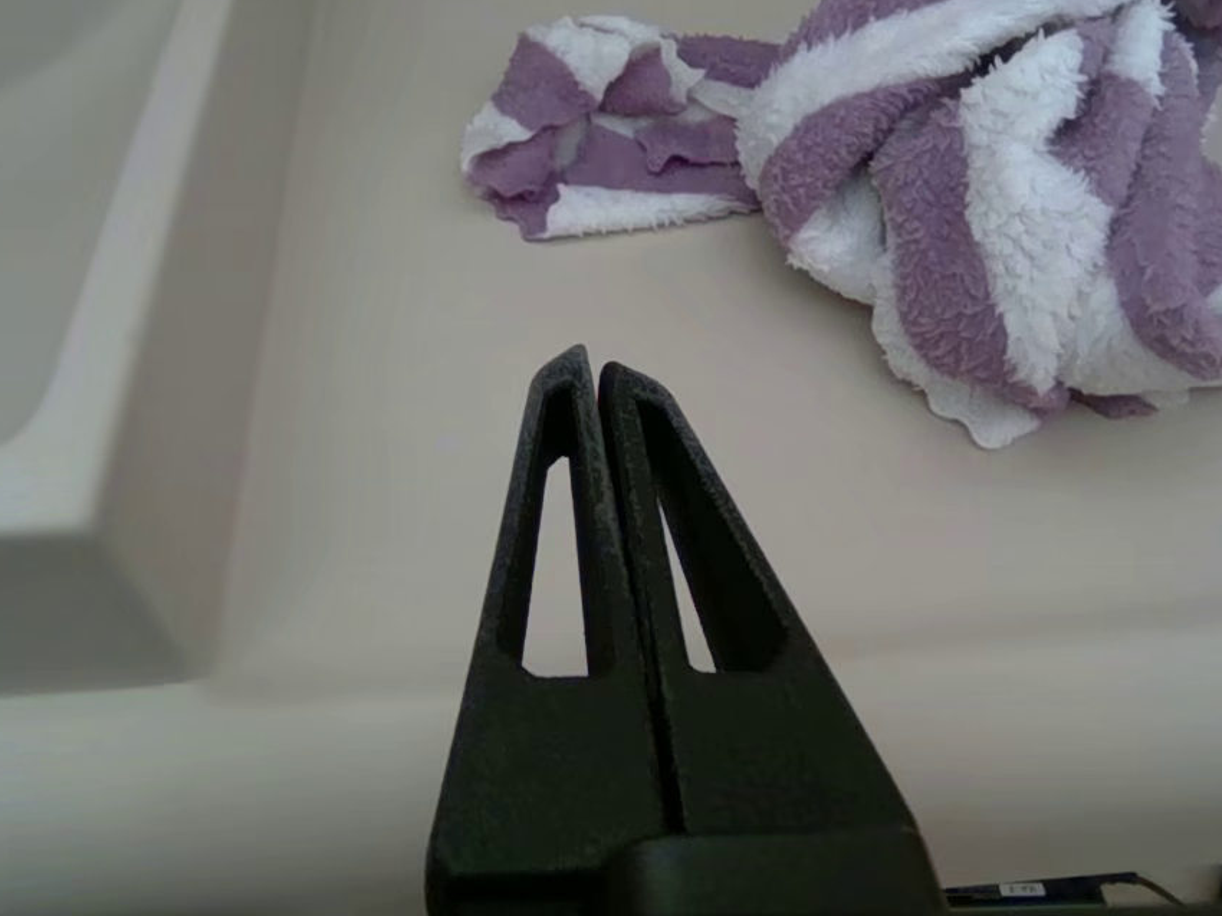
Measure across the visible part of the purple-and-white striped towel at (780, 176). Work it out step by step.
Real span ~ 19.0 cm
Edge pixels: (469, 180), (1221, 172)
Span in the image = sqrt((1221 - 469)**2 + (180 - 172)**2) = 752 px
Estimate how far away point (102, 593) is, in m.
0.17
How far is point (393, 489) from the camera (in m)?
0.23
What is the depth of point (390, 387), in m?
0.25
